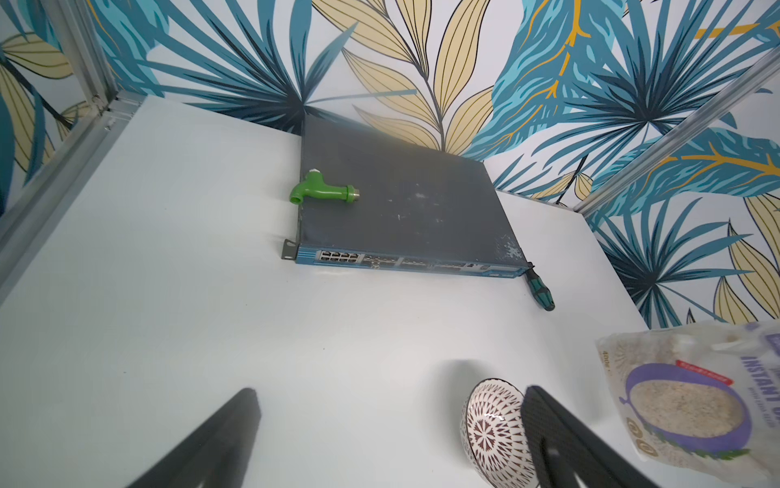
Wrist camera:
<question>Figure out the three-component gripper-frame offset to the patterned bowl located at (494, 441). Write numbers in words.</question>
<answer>Right: fourteen centimetres, down: thirty centimetres, forward: fifteen centimetres</answer>
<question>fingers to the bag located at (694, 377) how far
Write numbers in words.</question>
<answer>Forty-one centimetres</answer>
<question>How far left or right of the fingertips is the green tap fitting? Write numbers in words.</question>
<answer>Left: eleven centimetres</answer>
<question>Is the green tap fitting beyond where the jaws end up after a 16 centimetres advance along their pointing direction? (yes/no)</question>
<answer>Yes</answer>
